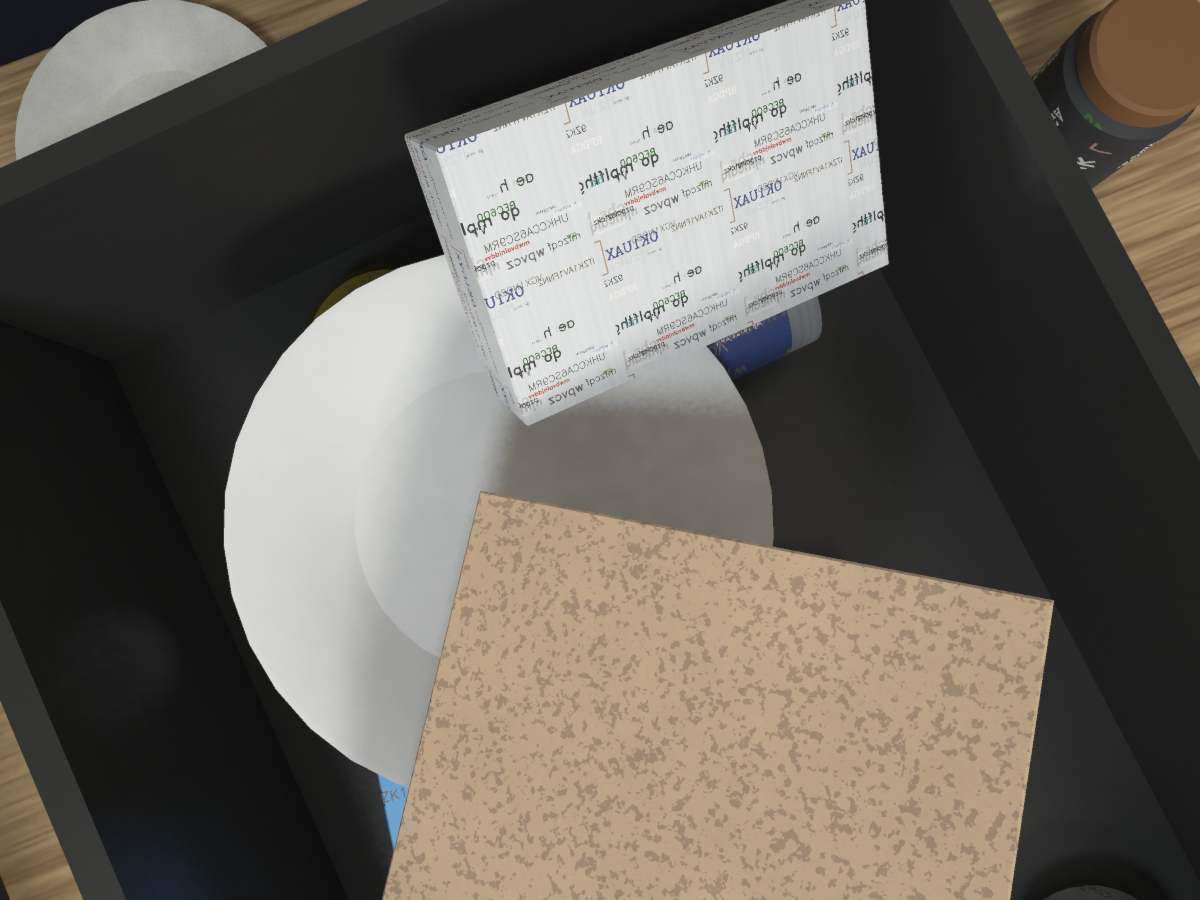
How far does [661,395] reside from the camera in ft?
1.334

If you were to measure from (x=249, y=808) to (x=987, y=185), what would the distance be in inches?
15.50

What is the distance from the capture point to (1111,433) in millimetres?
362

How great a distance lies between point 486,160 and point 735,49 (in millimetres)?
95

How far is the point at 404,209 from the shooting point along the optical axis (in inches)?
18.94

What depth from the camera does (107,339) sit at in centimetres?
46.6

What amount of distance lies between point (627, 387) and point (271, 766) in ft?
0.806

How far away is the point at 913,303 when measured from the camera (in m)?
0.476

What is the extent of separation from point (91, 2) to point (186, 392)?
466 millimetres

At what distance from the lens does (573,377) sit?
348mm

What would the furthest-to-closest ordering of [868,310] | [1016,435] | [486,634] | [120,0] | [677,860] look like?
[120,0]
[868,310]
[1016,435]
[486,634]
[677,860]

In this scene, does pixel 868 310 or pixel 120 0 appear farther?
pixel 120 0

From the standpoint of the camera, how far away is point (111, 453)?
0.443 m

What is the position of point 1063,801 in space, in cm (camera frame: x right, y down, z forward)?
(22.7, 17.2, 47.1)

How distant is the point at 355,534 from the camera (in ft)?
1.237

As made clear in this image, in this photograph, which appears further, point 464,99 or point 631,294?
point 464,99

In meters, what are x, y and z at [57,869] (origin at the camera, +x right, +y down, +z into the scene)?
(-0.265, 0.205, 0.471)
